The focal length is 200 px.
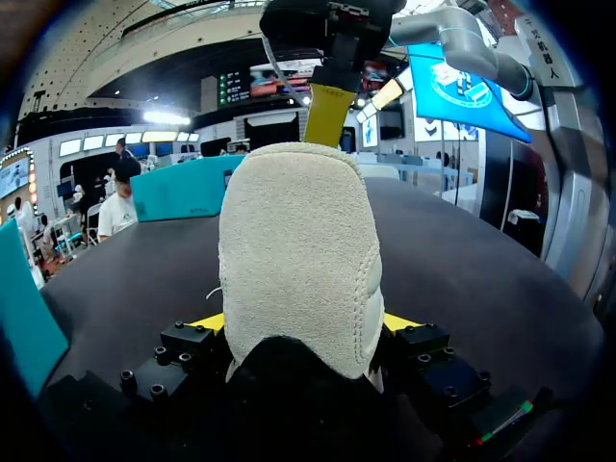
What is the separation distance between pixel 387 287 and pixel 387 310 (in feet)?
0.109

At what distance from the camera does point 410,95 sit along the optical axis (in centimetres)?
370.0

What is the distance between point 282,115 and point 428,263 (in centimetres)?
634.8

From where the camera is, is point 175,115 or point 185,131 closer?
point 175,115

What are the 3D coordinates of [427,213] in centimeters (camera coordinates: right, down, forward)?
(27.8, -5.2, 40.5)

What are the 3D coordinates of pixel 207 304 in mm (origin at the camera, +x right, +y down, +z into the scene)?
(-93, 65, 169)

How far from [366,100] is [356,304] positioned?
6.751 metres

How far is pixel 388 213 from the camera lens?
40.7 centimetres

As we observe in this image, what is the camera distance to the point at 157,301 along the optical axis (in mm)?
164

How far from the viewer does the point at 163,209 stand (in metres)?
0.442

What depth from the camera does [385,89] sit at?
4.400 m

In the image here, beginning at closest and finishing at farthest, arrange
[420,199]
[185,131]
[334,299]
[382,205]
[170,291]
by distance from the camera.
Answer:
[334,299]
[170,291]
[382,205]
[420,199]
[185,131]

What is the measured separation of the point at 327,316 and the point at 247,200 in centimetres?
4.6

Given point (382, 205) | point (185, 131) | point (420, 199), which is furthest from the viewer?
point (185, 131)

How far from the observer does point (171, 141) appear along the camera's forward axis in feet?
16.029

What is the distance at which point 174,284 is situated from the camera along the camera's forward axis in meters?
0.196

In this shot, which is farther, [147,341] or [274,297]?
[147,341]

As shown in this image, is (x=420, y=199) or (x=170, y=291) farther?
(x=420, y=199)

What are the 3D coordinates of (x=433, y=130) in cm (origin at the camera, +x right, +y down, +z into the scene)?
(261.8, -216.9, 317.6)

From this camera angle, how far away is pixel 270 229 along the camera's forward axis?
0.064 m

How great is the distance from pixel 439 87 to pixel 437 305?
154.2 cm

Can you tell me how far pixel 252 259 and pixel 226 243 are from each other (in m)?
0.012

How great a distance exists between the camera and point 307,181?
6.4 cm
